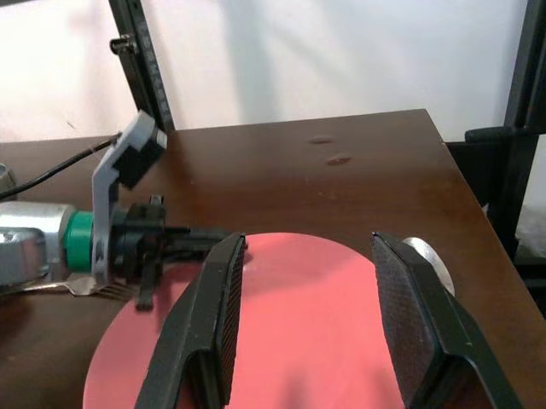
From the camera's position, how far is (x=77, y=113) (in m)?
0.844

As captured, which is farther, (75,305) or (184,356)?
(75,305)

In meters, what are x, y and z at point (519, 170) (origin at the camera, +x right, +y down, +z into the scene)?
(0.539, -0.063, 0.756)

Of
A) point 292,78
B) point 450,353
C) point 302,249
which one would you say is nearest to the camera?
point 450,353

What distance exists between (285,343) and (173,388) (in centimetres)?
19.8

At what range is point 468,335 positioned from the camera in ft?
0.221

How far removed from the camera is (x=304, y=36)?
2.409ft

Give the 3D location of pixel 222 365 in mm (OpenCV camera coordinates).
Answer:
(-10, 33, 68)

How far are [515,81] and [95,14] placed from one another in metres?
0.881

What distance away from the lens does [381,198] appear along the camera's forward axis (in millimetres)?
402

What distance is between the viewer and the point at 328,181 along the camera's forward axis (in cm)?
46.2

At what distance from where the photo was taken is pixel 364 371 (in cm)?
21.7

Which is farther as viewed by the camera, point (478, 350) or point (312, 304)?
point (312, 304)

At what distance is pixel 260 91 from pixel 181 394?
78.7 centimetres

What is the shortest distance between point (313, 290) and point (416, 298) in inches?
8.31

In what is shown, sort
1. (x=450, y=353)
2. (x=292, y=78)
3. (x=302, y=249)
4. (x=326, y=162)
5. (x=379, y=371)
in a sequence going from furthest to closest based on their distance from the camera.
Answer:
(x=292, y=78), (x=326, y=162), (x=302, y=249), (x=379, y=371), (x=450, y=353)

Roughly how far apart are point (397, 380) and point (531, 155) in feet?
2.741

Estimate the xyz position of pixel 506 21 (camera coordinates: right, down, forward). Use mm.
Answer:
(462, -353, 687)

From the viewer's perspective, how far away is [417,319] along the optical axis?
2.89 inches

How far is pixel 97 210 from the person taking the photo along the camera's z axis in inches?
9.42

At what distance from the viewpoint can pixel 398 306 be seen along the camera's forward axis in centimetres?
8.5

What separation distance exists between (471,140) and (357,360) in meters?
0.705
